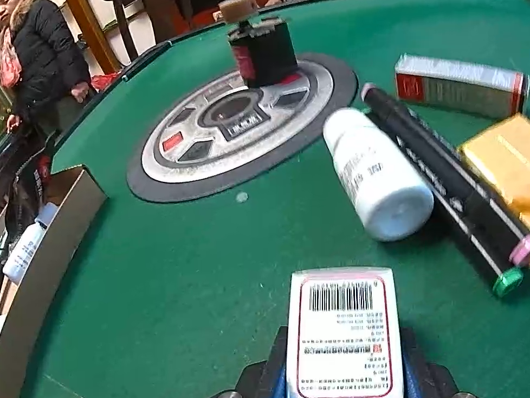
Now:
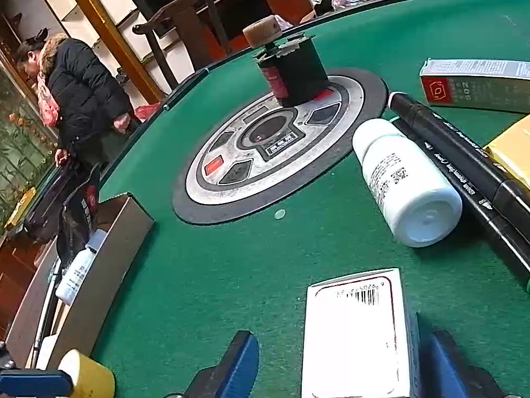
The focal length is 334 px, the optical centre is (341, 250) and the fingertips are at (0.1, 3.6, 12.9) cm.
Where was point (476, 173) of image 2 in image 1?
[449, 174]
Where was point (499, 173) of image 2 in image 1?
[473, 177]
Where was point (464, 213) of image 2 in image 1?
[434, 211]
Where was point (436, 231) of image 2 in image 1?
[405, 226]
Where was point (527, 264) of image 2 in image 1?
[494, 266]
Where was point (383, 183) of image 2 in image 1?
[357, 175]
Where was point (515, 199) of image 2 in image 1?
[488, 203]
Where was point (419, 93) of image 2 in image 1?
[391, 88]
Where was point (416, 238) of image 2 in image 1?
[386, 232]
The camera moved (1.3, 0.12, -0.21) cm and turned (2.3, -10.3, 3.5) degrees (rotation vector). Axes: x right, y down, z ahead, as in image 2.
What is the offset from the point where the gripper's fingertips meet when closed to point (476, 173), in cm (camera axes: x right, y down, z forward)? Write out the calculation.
Same point in image 1: (449, 174)
Lens distortion: too large to triangulate
Depth ≈ 13.8 cm
Right of the camera ≈ 6.0 cm
Down from the camera ≈ -3.4 cm
Offset = (right, down, depth) - fingertips = (6.0, -3.4, 13.8) - (0.1, 3.6, 12.9) = (5.9, -7.0, 0.9) cm
If I closed now, would that point be between the fingertips? no
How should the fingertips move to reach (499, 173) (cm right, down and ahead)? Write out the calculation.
Same point in image 1: (473, 177)
Lens distortion: too large to triangulate
Depth ≈ 12.9 cm
Right of the camera ≈ 6.8 cm
Down from the camera ≈ -3.3 cm
Offset = (right, down, depth) - fingertips = (6.8, -3.3, 12.9) - (0.1, 3.6, 12.9) = (6.7, -6.9, 0.0) cm
If I closed now, would that point be between the fingertips? no
